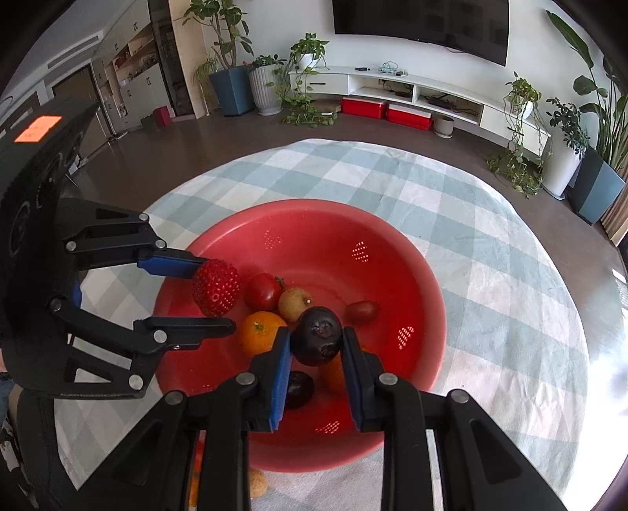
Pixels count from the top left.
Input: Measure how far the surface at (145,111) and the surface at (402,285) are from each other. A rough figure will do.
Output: 4.34 meters
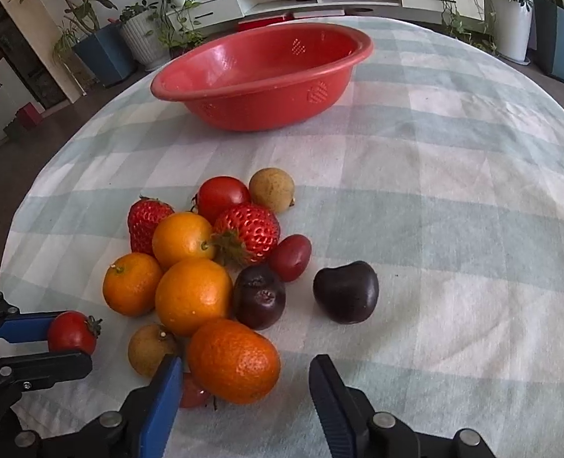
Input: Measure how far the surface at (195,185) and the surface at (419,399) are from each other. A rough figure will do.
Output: 0.20 meters
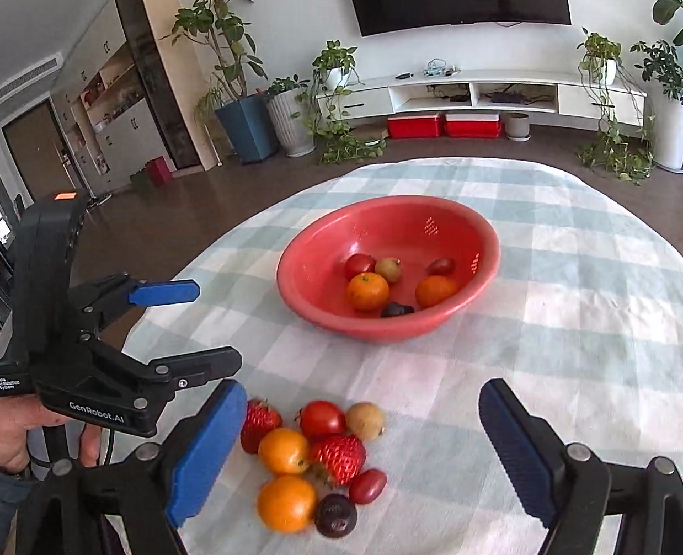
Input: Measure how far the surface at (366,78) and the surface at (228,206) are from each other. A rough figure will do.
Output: 1.29 meters
